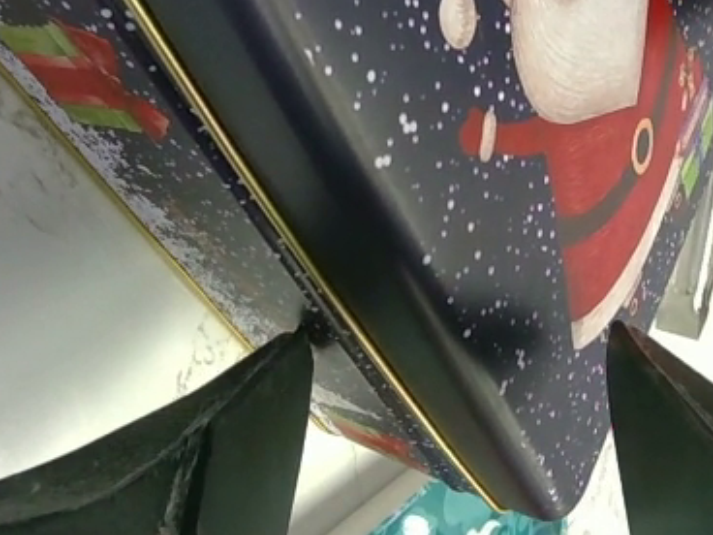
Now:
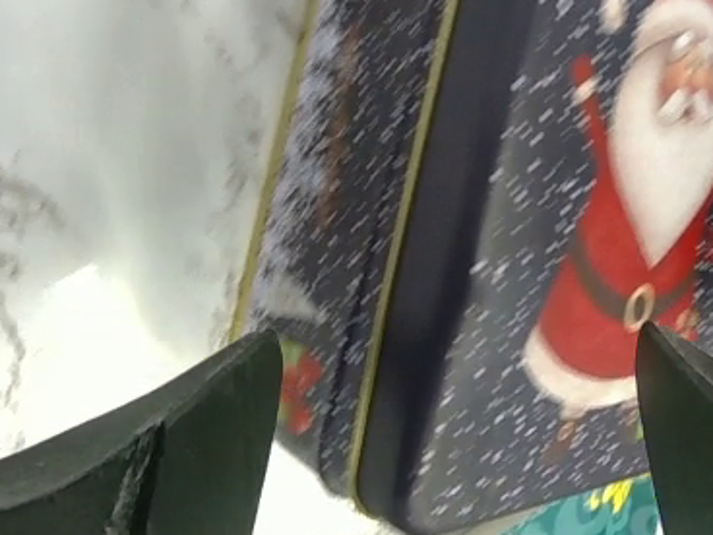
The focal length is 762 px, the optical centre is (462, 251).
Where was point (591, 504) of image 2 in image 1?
hidden
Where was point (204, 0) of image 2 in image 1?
out of view
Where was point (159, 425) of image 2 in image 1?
on the gripper
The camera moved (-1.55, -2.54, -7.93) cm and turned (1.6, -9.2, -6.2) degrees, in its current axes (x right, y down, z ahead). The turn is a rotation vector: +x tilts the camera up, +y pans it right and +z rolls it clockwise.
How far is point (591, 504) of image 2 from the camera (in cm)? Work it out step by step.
Same point in image 1: hidden, so can't triangulate
Estimated depth ≈ 35.8 cm
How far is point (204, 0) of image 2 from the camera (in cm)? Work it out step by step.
Same point in image 1: out of view, so can't triangulate
Estimated depth ≈ 16.8 cm
